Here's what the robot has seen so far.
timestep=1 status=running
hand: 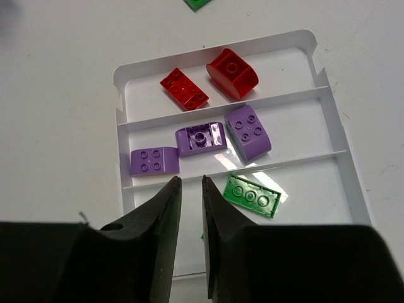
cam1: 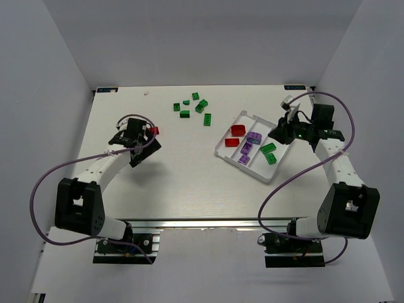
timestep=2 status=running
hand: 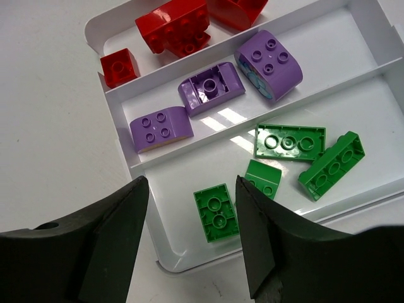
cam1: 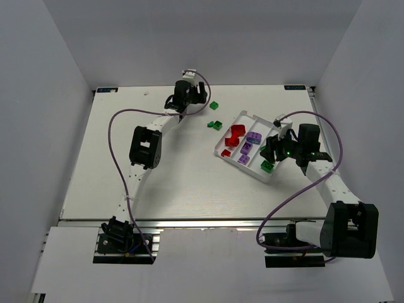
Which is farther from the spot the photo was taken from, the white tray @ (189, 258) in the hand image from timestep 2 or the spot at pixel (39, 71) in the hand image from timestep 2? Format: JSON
{"answer": "spot at pixel (39, 71) in the hand image from timestep 2"}
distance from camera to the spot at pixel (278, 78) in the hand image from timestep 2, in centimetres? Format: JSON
{"answer_cm": 21.8}
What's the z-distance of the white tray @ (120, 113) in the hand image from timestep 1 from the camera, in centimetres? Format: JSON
{"answer_cm": 32.4}
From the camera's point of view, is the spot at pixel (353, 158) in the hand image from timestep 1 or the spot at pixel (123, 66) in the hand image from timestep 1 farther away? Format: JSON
{"answer": "spot at pixel (123, 66) in the hand image from timestep 1"}
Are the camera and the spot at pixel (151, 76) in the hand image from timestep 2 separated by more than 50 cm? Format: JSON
{"answer": false}
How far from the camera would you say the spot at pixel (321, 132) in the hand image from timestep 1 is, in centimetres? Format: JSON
{"answer_cm": 31.3}
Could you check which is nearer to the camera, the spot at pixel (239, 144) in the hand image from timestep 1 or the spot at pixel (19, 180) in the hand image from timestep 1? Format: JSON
{"answer": "spot at pixel (239, 144) in the hand image from timestep 1"}
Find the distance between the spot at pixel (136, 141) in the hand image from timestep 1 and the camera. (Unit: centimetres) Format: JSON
{"answer_cm": 33.5}
